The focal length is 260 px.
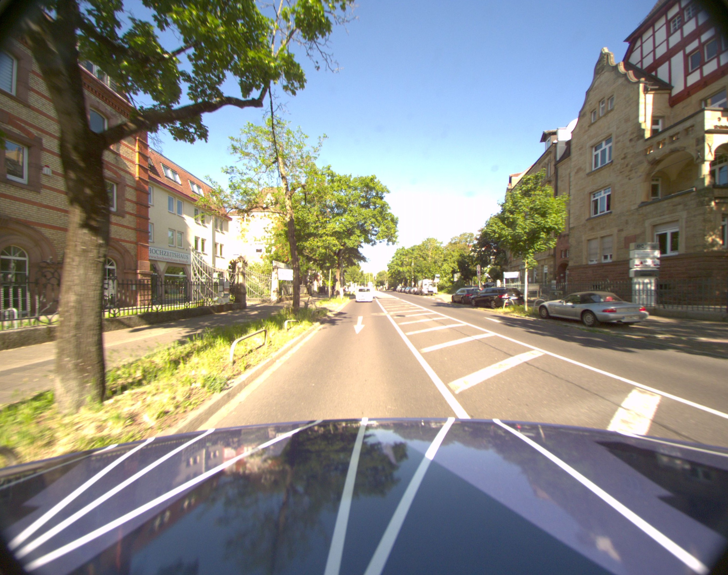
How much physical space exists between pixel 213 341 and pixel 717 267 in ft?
74.0

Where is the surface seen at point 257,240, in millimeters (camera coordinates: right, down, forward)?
(-15914, -7283, 37659)

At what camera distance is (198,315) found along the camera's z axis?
34.6 feet

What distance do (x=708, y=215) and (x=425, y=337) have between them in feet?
54.9

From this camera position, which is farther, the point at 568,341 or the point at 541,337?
the point at 541,337

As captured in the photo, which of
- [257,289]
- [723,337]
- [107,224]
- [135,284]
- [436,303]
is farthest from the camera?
[436,303]

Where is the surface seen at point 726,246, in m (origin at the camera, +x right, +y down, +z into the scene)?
(18.61, -2.25, 13.17)

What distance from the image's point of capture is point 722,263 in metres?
12.9

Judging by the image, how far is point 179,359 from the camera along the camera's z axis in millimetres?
4900

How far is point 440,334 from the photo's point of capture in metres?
9.14

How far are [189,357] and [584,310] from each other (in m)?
12.8

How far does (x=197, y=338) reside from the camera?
7.09 meters

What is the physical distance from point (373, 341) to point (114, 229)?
14.8 m

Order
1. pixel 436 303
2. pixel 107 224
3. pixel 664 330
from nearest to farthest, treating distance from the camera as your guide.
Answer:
pixel 664 330, pixel 107 224, pixel 436 303

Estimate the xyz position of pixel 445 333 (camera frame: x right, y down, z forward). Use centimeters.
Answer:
(289, 158, 923)

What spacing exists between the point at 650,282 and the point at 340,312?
16554 mm

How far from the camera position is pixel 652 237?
605 inches

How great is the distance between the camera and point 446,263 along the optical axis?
55937 millimetres

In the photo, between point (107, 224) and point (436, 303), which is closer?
point (107, 224)

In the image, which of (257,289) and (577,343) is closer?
(577,343)

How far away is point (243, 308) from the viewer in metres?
14.1

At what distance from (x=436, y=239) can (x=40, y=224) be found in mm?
69830

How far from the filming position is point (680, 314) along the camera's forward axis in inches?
475
